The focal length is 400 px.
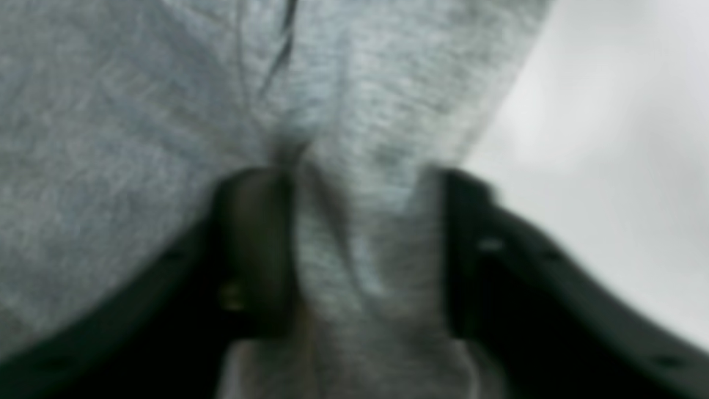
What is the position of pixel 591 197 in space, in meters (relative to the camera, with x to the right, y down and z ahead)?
(0.065, 0.000, 0.108)

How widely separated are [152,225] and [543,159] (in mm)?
118

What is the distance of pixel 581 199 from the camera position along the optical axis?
109mm

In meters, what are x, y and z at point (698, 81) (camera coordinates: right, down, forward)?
(0.090, -0.031, 0.103)

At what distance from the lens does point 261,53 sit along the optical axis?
0.114m

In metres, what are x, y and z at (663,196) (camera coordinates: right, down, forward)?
(0.081, -0.001, 0.104)

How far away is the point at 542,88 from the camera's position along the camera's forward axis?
11.0 cm

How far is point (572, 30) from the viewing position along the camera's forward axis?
111 millimetres

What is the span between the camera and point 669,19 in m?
0.106

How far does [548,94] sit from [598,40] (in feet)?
0.065

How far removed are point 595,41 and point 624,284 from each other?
0.218 feet

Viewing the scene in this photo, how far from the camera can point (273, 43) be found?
0.114 meters

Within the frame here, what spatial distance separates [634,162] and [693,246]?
0.026 metres

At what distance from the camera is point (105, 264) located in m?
0.128

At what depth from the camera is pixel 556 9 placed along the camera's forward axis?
0.360 ft

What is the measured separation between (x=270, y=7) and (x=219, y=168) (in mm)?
47

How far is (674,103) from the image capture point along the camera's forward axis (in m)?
0.105

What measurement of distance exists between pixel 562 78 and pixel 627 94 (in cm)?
1.7
